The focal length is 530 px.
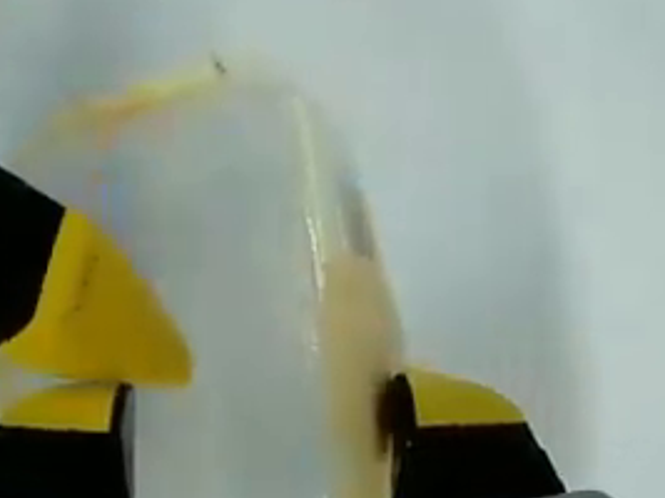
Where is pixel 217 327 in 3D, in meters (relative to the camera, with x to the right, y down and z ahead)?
(-0.044, 0.032, 0.205)

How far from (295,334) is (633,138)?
0.494 ft

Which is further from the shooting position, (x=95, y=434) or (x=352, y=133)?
(x=352, y=133)

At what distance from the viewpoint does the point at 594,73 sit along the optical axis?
0.186m

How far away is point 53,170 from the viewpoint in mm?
232

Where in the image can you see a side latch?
(354,327)

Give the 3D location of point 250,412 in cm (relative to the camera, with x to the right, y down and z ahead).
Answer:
(-3.0, 6.4, 19.8)

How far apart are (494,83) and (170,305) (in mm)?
157

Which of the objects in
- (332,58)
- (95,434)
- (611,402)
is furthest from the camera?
(332,58)

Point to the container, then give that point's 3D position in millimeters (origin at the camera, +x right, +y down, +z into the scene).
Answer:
(200, 314), at (-52, 28, 207)

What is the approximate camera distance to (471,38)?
0.198m

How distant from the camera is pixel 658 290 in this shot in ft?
0.568

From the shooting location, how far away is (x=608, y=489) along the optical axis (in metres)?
0.168

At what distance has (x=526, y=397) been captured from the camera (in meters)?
0.180

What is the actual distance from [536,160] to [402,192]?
53 mm

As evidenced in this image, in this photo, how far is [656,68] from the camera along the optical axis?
180 millimetres

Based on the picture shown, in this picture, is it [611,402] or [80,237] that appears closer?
[80,237]

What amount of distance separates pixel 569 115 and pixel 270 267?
0.130 m

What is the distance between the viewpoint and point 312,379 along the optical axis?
19.5 centimetres
